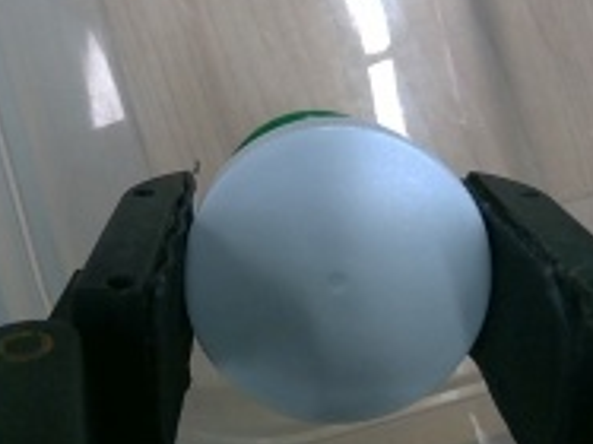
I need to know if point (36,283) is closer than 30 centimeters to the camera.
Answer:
yes
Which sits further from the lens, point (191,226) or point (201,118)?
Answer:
point (201,118)
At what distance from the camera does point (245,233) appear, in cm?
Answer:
8.8 centimeters
